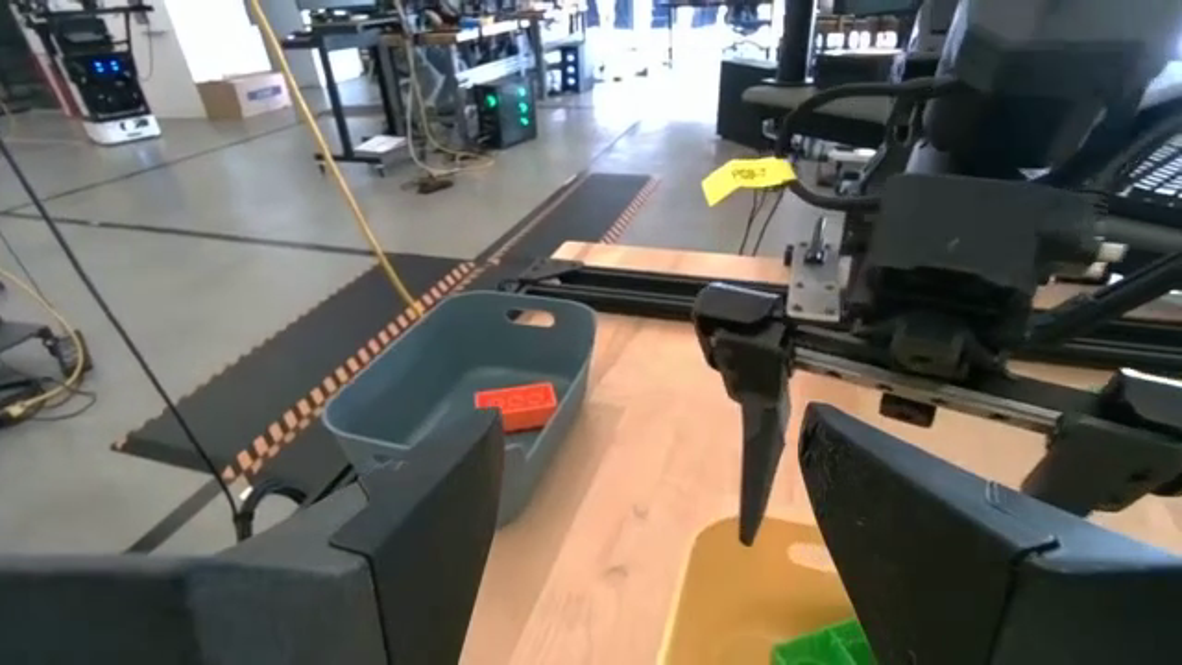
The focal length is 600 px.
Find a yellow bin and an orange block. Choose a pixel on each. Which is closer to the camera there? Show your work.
Yellow bin: at (761, 593), depth ≈ 32.1 cm
Orange block: at (527, 403), depth ≈ 48.0 cm
Depths: 32.1 < 48.0
Closer: yellow bin
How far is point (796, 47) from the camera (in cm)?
95.1
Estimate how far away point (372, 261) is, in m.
2.830
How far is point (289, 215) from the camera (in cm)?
345.7
